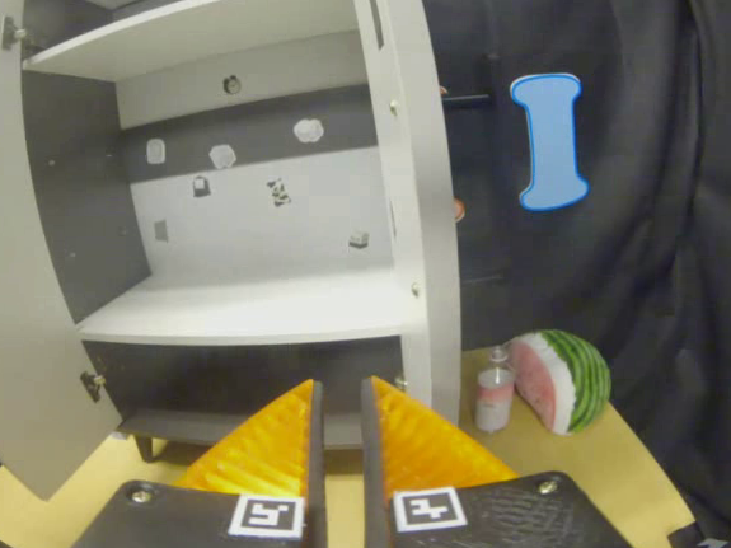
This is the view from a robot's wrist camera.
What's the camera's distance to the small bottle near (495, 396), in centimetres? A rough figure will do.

Approx. 65 centimetres.

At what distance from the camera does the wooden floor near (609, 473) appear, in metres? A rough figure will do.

Approx. 0.49 metres.

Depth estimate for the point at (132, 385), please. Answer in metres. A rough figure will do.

Approx. 0.59 metres.

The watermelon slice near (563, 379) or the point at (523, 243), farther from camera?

The point at (523, 243).

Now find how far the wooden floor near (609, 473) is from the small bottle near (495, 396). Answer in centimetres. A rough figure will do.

Approx. 27 centimetres.

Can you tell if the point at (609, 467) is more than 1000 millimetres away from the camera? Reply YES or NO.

NO.

